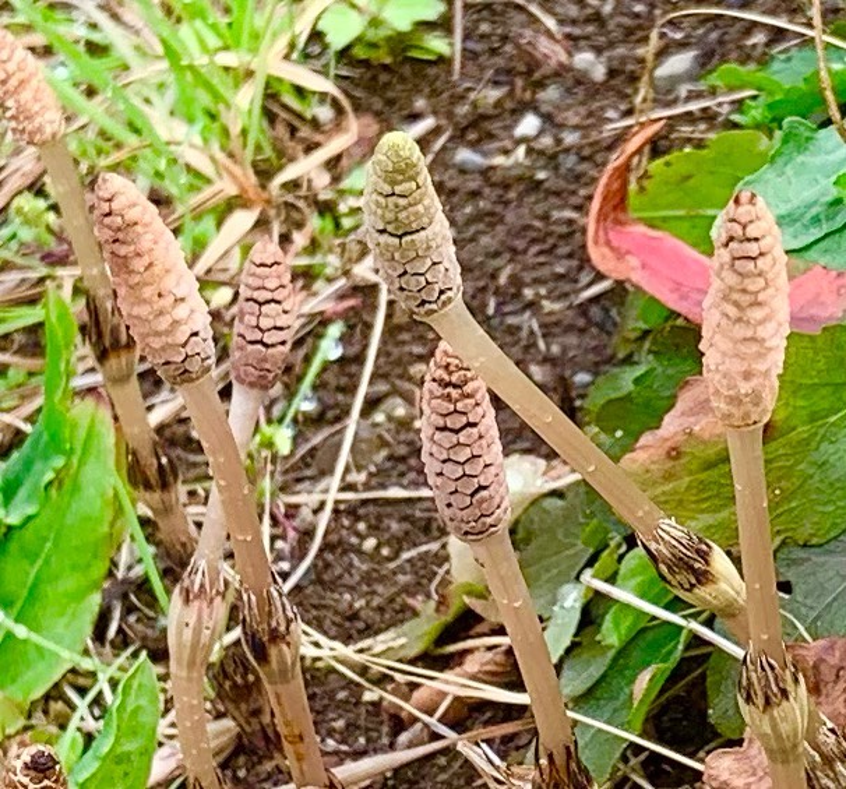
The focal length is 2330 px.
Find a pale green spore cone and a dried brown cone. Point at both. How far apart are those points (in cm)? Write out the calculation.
Pale green spore cone: at (409, 228), depth ≈ 28.0 cm
Dried brown cone: at (747, 313), depth ≈ 27.7 cm
Gap across the image ≈ 4.2 cm
Depth gap = 28.0 - 27.7 = 0.3 cm
Distance = √(gap across the image² + depth gap²) = √(4.2² + 0.3²) = 4.2 cm
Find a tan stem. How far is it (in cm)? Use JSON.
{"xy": [115, 373], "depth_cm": 39.4}
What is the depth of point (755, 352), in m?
0.28
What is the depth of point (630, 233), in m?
0.42
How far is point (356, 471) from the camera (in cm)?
53.6
